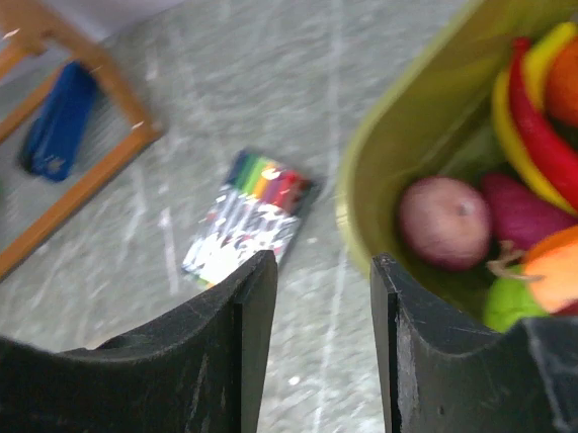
Of the spot at (196,404) and the spot at (160,61), the lower depth value goes to the spot at (196,404).
Looking at the spot at (519,2) and the spot at (569,287), the camera sits closer to the spot at (569,287).
From the viewpoint of this photo, the spot at (418,215) is 308 millimetres away.
Of the spot at (407,134) and the spot at (572,261), the more remote from the camera is the spot at (407,134).
